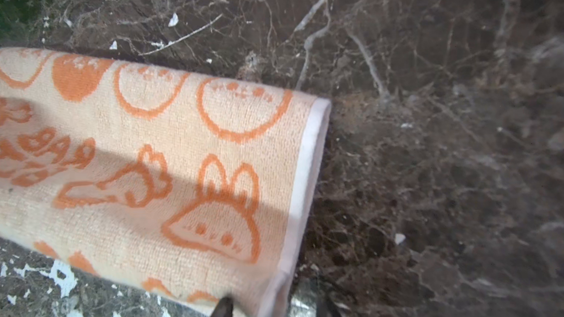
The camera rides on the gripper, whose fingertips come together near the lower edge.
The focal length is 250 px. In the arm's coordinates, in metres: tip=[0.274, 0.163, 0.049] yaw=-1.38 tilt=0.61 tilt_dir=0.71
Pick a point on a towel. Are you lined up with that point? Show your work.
Towel: at (143, 171)
Going straight down, the gripper lands at: (274, 303)
Gap right in the image: about -0.084 m
Gap up in the image: about 0.052 m
Image right, in the arm's axes = (cos(yaw), sin(yaw)) = (cos(-1.38), sin(-1.38)) = (0.190, -0.982)
Image up, in the arm's axes = (-sin(yaw), cos(yaw)) = (0.982, 0.190)
Move = gap right * image right + gap up * image up = -0.084 * (0.190, -0.982) + 0.052 * (0.982, 0.190) = (0.035, 0.092) m
Goal = tip + move = (0.274, 0.163) + (0.035, 0.092) = (0.309, 0.255) m
Distance to move = sqrt(0.035^2 + 0.092^2) = 0.098 m
Lined up (within 0.02 m)? 0.098 >= 0.02, so no
